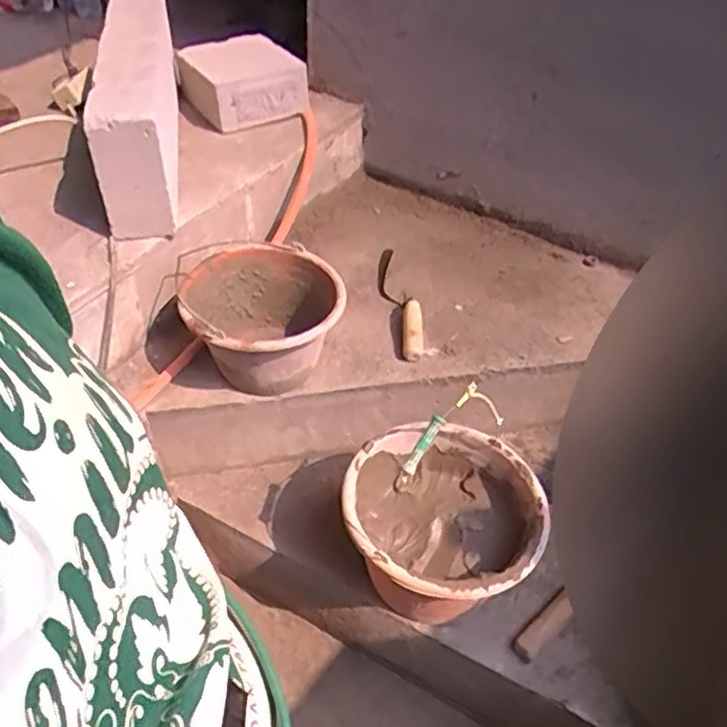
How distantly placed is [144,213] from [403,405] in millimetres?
522

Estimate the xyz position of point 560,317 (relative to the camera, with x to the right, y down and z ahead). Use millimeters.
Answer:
(363, -84, 1224)

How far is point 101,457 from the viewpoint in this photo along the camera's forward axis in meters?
0.239

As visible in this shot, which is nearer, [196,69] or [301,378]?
[301,378]

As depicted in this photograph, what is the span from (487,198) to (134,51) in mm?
710

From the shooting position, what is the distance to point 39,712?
195mm

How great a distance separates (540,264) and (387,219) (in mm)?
339

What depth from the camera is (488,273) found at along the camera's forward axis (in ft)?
4.325

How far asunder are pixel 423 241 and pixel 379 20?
419 millimetres

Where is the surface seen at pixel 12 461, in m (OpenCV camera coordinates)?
(-0.106, 0.030, 0.201)

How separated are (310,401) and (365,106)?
2.206 ft

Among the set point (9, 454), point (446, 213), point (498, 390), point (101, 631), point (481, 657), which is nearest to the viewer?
point (9, 454)

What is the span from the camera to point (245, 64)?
1.331 metres

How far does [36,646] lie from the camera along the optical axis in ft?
0.648

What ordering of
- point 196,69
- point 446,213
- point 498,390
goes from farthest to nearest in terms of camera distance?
point 446,213
point 196,69
point 498,390

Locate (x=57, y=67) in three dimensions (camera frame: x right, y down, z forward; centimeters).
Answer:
(-66.5, -64.2, 144.1)

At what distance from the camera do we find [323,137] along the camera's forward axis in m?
1.308

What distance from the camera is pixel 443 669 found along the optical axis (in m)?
1.024

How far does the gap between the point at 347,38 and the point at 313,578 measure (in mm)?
1009

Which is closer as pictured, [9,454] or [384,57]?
[9,454]

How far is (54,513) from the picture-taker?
8.37 inches

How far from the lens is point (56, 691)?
0.664 ft

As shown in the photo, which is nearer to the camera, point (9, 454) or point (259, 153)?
point (9, 454)
